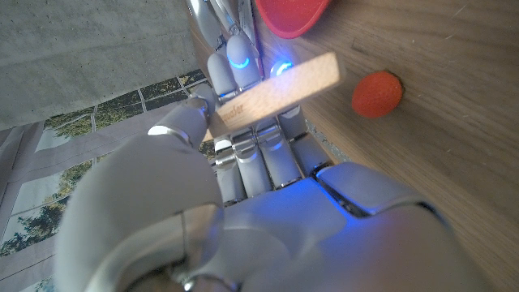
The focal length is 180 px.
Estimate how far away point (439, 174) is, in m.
0.18
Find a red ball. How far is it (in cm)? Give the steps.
Pixel: (377, 93)
Edges: (367, 76), (385, 113)
Size in the image = sqrt((385 - 367)**2 + (113 - 76)**2) = 41 px
Real size ~ 3.8 cm
Distance = focal length * real size / size in the image = 180 * 3.8 / 41 = 16.7 cm
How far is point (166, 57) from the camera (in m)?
0.92
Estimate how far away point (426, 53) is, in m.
0.16
